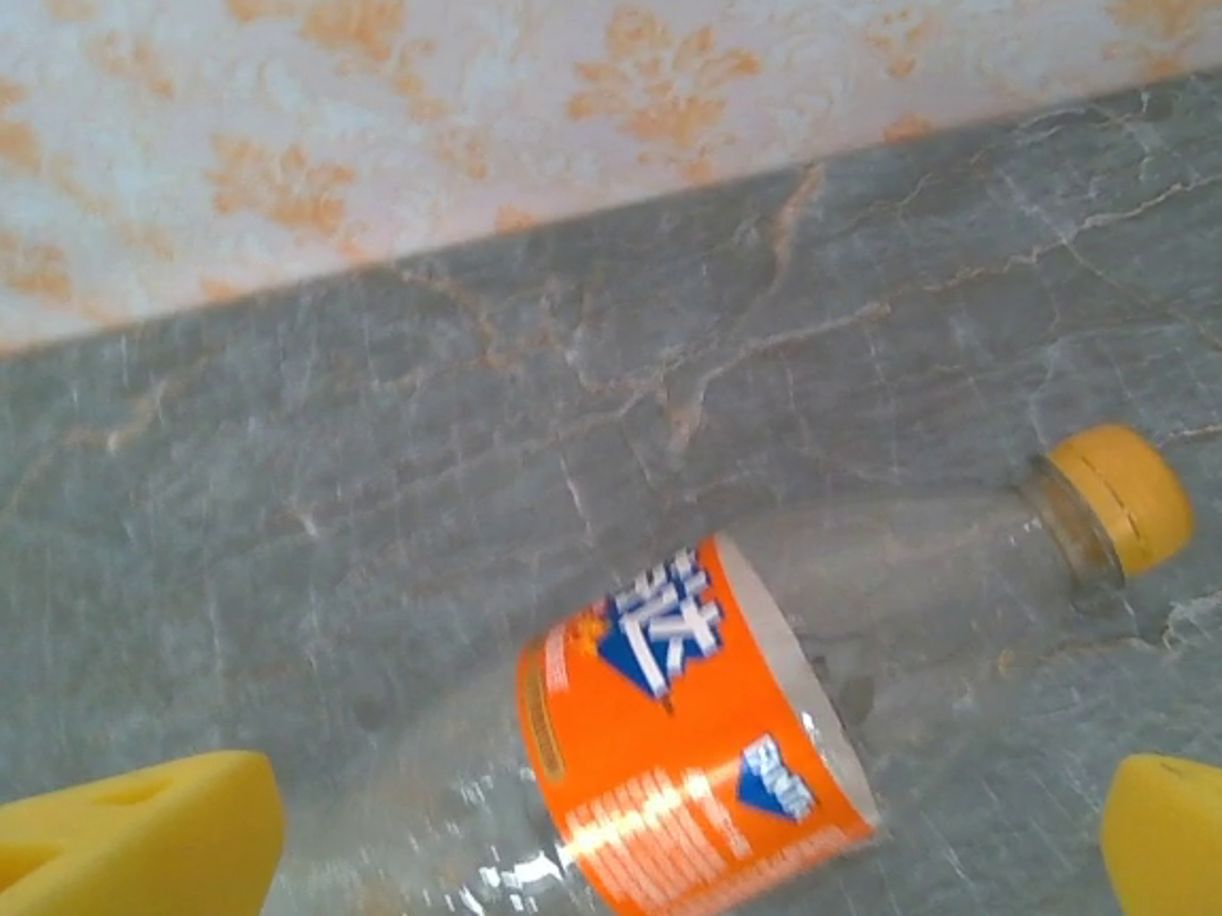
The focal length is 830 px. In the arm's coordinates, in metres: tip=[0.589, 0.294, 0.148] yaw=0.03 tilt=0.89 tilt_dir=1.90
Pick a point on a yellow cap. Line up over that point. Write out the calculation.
Yellow cap: at (1123, 494)
Going straight down, the gripper lands at: (809, 800)
Gap right in the image ≈ 0.062 m
Gap up in the image ≈ 0.053 m
Image right, in the arm's axes = (cos(yaw), sin(yaw)) = (cos(0.03), sin(0.03)) = (1.000, 0.030)
Image up, in the arm's axes = (-sin(yaw), cos(yaw)) = (-0.030, 1.000)
Move = gap right * image right + gap up * image up = 0.062 * (1.000, 0.030) + 0.053 * (-0.030, 1.000) = (0.060, 0.055) m
New position = tip + move = (0.589, 0.294) + (0.060, 0.055) = (0.649, 0.349) m
Distance to move = sqrt(0.060^2 + 0.055^2) = 0.081 m
Lined up before moving (within 0.02 m)? 0.081 >= 0.02, so no
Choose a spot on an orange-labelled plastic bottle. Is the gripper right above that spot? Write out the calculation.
Orange-labelled plastic bottle: at (702, 742)
Going straight down, the gripper lands at: (809, 800)
Gap right in the image ≈ -0.017 m
Gap up in the image ≈ 0.010 m
Image right, in the arm's axes = (cos(yaw), sin(yaw)) = (cos(0.03), sin(0.03)) = (1.000, 0.030)
Image up, in the arm's axes = (-sin(yaw), cos(yaw)) = (-0.030, 1.000)
Move = gap right * image right + gap up * image up = -0.017 * (1.000, 0.030) + 0.010 * (-0.030, 1.000) = (-0.017, 0.009) m
New position = tip + move = (0.589, 0.294) + (-0.017, 0.009) = (0.572, 0.303) m
Distance to move = sqrt((-0.017)^2 + 0.009^2) = 0.019 m
Lined up (within 0.02 m)? 0.019 < 0.02, so yes
